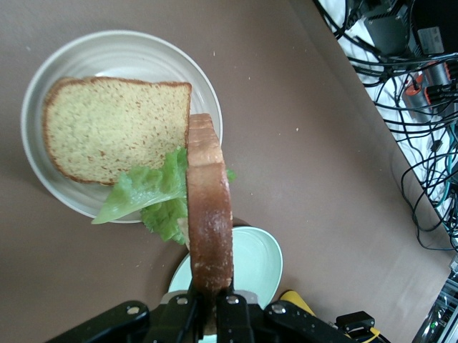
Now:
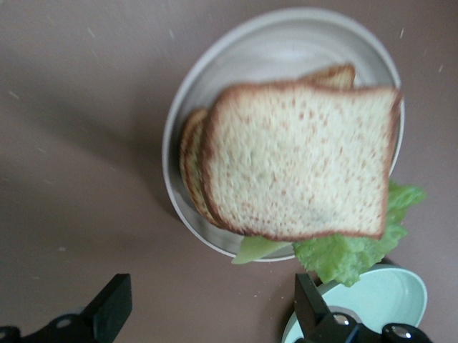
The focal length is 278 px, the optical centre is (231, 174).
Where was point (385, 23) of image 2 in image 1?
[200, 45]
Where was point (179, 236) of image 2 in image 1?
[56, 213]
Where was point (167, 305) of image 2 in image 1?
[51, 282]
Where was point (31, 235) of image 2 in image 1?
out of view
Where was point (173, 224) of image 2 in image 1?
[48, 202]
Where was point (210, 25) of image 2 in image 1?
[60, 42]
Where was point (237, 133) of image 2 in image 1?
[67, 107]
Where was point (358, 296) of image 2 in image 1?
hidden
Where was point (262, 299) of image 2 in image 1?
[145, 268]
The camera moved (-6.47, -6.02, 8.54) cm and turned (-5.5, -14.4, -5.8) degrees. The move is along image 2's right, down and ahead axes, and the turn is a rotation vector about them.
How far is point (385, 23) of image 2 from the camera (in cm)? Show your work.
Match in image 1: (200, 45)
Lens distortion: small
With the camera's turn undone = (200, 45) rotated by (5.5, 14.4, 5.8) degrees = (286, 10)
Disparity in x = 286 − 385 = -99 px
Pixels from centre = 286 − 231 = 55 px
Depth = (focal length × move right − pixels from centre × move ahead) / disparity = (278 × (-6.47) − 55 × 8.54) / (-99) = (-1798.66 − 469.7) / (-99) = -2268.36 / (-99) = 22.9 cm
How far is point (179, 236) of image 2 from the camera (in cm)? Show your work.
Match in image 1: (56, 213)
Lens distortion: small
With the camera's turn undone = (56, 213) rotated by (5.5, 14.4, 5.8) degrees = (141, 171)
Disparity in y = 171 − 236 = -65 px
Pixels from centre = 171 − 174 = -3 px
Depth = (focal length × move down − pixels from centre × move ahead) / disparity = (278 × (-6.02) − (-3) × 8.54) / (-65) = (-1673.56 − (-25.62)) / (-65) = -1647.94 / (-65) = 25.4 cm
